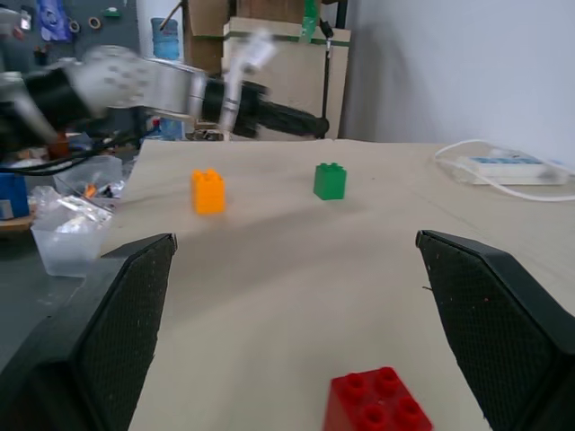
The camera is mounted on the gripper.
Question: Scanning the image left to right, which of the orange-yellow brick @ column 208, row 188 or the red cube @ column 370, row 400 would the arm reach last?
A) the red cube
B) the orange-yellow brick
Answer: A) the red cube

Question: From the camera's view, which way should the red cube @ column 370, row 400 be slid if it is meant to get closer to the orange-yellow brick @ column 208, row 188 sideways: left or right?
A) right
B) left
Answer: B) left

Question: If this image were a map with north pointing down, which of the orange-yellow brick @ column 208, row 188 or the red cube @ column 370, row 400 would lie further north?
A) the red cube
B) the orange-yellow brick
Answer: A) the red cube

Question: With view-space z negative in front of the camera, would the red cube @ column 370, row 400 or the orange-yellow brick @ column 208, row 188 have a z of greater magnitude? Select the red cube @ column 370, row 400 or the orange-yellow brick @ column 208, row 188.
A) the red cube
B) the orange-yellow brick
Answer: B) the orange-yellow brick

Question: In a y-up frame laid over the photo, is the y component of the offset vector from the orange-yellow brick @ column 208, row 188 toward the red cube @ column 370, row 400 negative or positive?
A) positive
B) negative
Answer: B) negative

